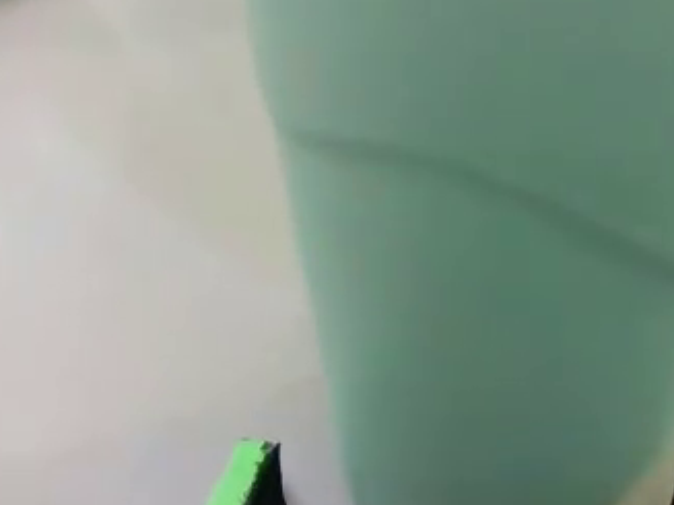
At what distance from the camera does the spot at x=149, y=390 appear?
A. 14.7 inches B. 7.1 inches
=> B.
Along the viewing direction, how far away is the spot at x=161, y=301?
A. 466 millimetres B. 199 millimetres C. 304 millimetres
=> B.
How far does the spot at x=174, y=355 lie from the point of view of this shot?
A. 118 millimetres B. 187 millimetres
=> B.
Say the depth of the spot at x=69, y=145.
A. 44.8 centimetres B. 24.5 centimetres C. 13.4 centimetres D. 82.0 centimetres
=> B.
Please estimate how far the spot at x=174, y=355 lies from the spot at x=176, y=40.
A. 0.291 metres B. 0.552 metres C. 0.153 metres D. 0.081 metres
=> C.
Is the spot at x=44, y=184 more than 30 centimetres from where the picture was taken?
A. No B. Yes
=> A.
